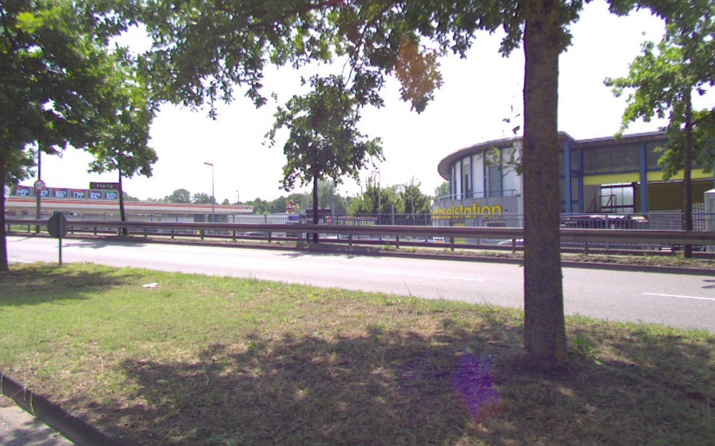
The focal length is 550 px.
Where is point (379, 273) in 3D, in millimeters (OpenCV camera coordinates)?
(529, 1120, 12713)

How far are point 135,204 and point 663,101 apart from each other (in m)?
57.3

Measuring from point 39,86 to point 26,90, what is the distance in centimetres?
25

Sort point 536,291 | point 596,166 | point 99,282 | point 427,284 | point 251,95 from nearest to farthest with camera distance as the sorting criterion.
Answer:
1. point 251,95
2. point 536,291
3. point 427,284
4. point 99,282
5. point 596,166

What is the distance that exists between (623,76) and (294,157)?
11492 mm

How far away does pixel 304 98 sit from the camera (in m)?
6.73

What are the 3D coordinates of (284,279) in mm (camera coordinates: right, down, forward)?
(-1569, 1169, 11939)

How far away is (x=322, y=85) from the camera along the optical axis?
6.19 meters

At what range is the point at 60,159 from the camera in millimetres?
14134

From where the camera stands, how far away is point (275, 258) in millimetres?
17168

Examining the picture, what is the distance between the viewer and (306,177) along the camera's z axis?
21.0 metres

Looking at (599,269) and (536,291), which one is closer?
(536,291)

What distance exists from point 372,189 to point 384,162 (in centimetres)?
2591

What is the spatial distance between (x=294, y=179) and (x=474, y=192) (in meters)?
13.4

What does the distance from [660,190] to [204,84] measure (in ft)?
120

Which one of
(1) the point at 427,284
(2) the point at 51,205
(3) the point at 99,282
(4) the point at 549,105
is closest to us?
(4) the point at 549,105

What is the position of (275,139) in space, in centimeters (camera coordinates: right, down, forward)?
(-299, -297, 2006)

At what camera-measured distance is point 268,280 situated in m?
11.8

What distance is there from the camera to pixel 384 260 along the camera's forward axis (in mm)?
16008

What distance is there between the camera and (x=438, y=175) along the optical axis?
3735 cm

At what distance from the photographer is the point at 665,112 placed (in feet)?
45.7

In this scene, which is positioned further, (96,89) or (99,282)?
(96,89)

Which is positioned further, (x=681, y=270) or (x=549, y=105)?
(x=681, y=270)
